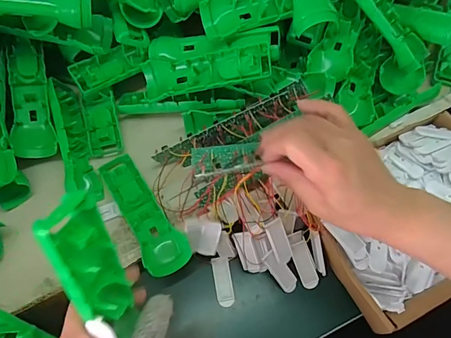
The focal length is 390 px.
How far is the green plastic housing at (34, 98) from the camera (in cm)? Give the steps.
Edges: (17, 38), (35, 159)
Real size ≈ 14.7 cm
Size in the image = sqrt((35 - 17)^2 + (159 - 38)^2) = 122 px
Distance from the camera = focal length * real size / size in the image = 390 * 14.7 / 122 = 47.0 cm
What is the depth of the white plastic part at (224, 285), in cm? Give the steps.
Edges: (219, 256), (227, 307)
Real size ≈ 6.3 cm
Size in the image = sqrt((227 - 219)^2 + (307 - 256)^2) = 52 px
Distance from the camera = focal length * real size / size in the image = 390 * 6.3 / 52 = 47.2 cm
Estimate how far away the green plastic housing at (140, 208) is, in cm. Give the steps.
Edges: (119, 155), (174, 272)
Real size ≈ 15.0 cm
Size in the image = sqrt((174 - 119)^2 + (272 - 155)^2) = 129 px
Distance from the camera = focal length * real size / size in the image = 390 * 15.0 / 129 = 45.3 cm
